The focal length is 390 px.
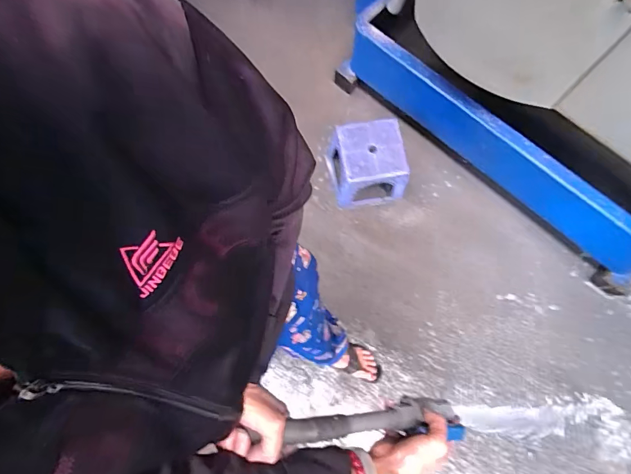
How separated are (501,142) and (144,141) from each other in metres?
1.29

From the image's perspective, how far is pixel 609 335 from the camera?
1366 mm

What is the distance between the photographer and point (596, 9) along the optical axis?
80.9 cm

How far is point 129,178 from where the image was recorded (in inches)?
7.05

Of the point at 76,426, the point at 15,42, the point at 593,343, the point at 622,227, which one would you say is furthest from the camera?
the point at 593,343

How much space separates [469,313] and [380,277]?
342mm

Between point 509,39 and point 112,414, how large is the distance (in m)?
1.13

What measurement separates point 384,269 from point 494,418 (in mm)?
881

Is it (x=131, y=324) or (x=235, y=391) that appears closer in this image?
(x=131, y=324)

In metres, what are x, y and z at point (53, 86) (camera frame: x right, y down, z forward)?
(-0.097, -0.055, 0.145)

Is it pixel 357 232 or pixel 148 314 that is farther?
pixel 357 232

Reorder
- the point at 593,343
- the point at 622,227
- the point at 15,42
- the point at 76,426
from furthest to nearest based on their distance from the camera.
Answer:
the point at 593,343, the point at 622,227, the point at 76,426, the point at 15,42

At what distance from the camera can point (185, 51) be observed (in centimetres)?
17.7

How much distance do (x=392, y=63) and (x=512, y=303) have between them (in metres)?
0.94

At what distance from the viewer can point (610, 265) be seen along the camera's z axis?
1343 mm

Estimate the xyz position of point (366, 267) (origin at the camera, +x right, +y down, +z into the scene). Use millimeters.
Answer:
(186, 112, 1435)

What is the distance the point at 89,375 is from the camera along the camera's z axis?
21.5cm

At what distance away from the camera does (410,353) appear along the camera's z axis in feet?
4.48

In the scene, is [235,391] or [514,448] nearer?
[235,391]

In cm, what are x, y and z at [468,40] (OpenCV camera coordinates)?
(41.4, -52.9, 106.1)

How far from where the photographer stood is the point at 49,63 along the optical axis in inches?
5.55

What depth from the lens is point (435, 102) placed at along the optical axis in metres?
1.32

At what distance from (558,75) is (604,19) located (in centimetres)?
17.2
